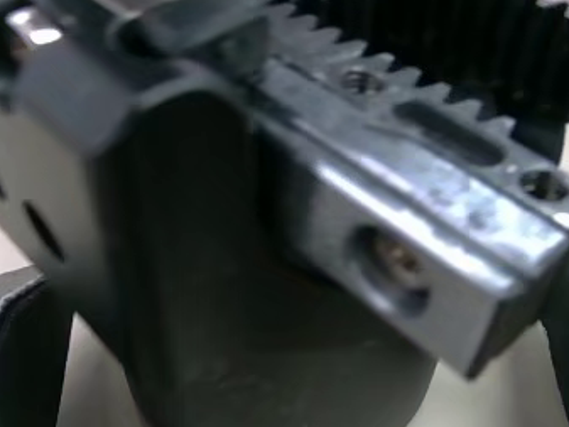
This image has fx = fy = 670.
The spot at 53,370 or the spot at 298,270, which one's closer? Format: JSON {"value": "spot at 298,270"}
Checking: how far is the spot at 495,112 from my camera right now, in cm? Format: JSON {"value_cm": 6.6}
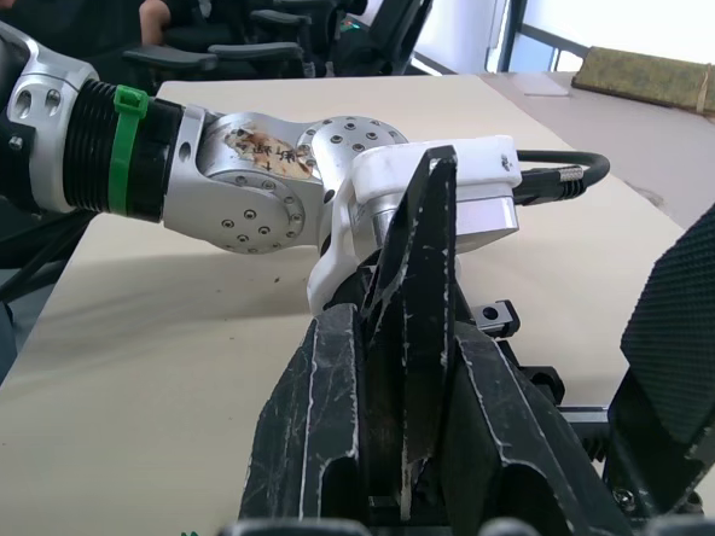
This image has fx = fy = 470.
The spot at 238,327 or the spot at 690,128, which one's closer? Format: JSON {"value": "spot at 238,327"}
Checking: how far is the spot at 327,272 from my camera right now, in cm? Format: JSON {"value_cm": 17.6}
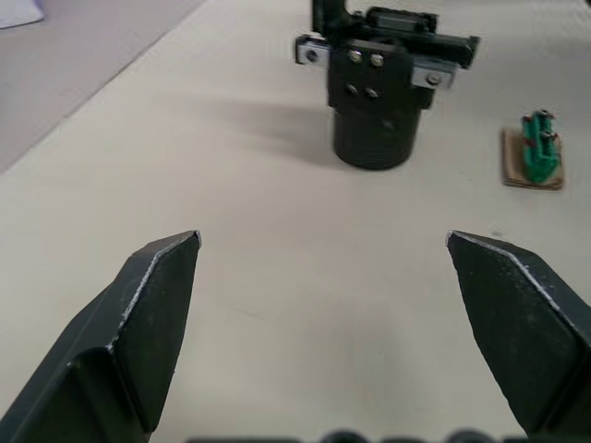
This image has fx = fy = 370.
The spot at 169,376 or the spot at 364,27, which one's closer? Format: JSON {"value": "spot at 169,376"}
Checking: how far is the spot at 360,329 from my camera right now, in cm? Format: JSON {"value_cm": 13.3}
